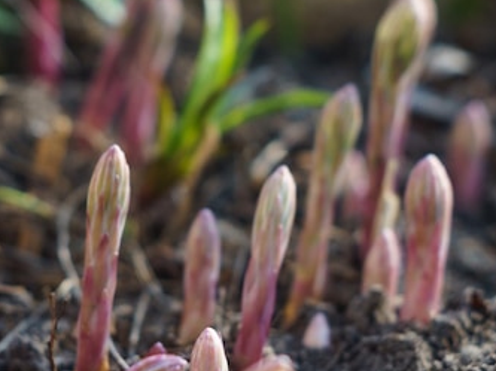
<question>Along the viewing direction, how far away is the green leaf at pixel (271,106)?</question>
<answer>56.9 cm.</answer>
